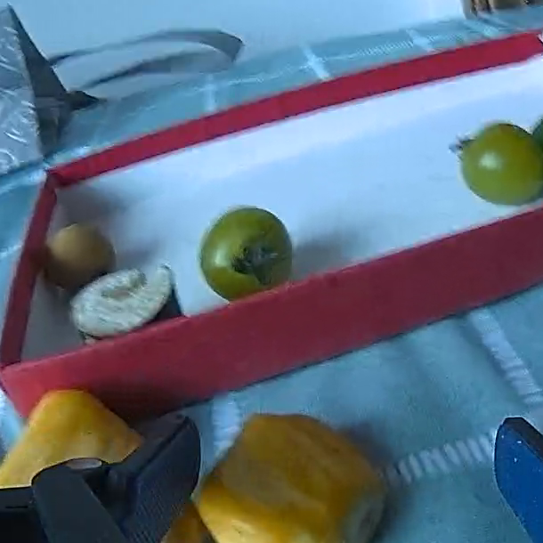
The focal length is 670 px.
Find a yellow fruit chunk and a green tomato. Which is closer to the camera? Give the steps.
Yellow fruit chunk: at (294, 499), depth ≈ 14.2 cm
Green tomato: at (245, 254), depth ≈ 22.5 cm
Depths: 14.2 < 22.5
Closer: yellow fruit chunk
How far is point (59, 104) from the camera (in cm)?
51.1
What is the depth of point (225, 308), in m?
0.189
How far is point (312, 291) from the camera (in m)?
0.195
